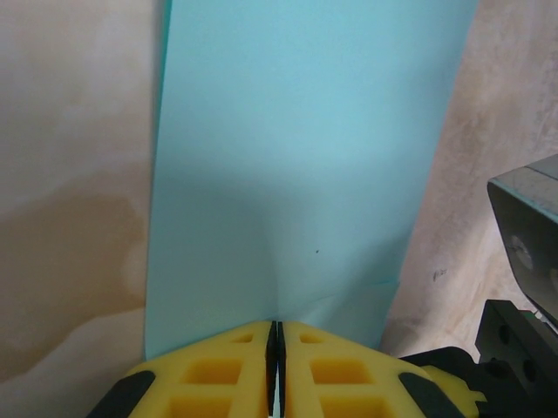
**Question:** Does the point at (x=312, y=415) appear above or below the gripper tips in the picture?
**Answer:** Below

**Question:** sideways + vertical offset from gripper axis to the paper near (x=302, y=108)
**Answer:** Right: 0.6 centimeters, up: 5.8 centimeters

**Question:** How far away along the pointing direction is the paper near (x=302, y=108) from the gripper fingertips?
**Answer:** 1.4 centimeters

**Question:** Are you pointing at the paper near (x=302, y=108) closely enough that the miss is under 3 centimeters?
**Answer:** No

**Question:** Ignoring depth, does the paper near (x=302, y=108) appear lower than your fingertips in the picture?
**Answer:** No

